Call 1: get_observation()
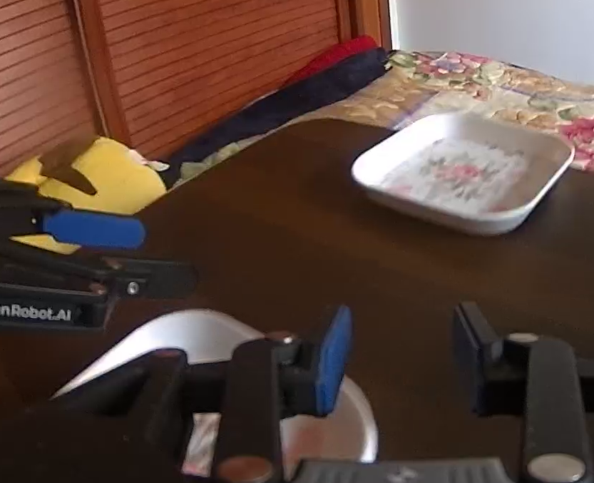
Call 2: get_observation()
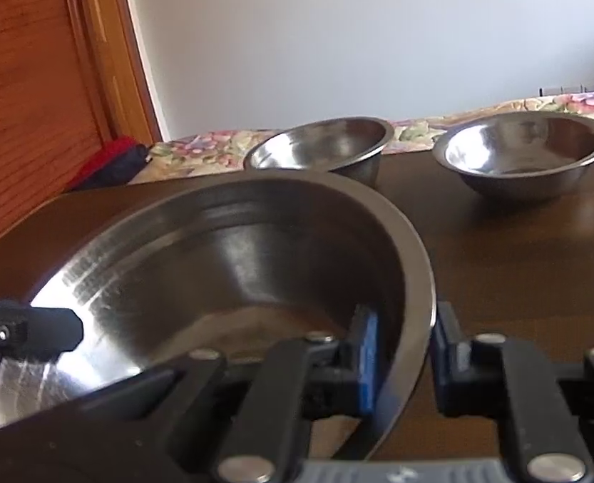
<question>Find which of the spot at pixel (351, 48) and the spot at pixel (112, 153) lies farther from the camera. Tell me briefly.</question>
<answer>The more distant is the spot at pixel (351, 48).</answer>
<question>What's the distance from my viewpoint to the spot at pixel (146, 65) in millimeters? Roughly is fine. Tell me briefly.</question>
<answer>It's 2356 mm away.</answer>
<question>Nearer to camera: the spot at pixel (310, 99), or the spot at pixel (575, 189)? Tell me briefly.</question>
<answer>The spot at pixel (575, 189), it seems.</answer>
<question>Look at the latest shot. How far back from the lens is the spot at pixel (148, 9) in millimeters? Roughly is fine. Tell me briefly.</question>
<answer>Maybe 2214 mm.</answer>
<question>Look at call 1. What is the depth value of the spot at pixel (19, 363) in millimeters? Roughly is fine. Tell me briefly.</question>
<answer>I'd estimate 298 mm.</answer>
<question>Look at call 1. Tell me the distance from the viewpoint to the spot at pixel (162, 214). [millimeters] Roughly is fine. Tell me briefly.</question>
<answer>Around 422 mm.</answer>
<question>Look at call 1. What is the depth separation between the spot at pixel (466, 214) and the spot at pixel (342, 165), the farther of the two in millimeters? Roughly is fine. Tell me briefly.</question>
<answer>118 mm more distance.</answer>
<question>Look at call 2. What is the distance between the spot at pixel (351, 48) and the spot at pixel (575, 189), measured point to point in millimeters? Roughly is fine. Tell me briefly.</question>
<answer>roughly 1841 mm</answer>
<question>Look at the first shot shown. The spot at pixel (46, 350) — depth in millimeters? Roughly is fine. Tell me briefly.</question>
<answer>The camera is 305 mm from the spot at pixel (46, 350).</answer>
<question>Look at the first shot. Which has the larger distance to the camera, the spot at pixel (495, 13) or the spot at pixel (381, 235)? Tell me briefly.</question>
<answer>The spot at pixel (495, 13) sits farther back.</answer>
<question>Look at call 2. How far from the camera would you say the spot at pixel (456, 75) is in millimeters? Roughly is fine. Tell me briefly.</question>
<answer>It's about 1927 mm away.</answer>
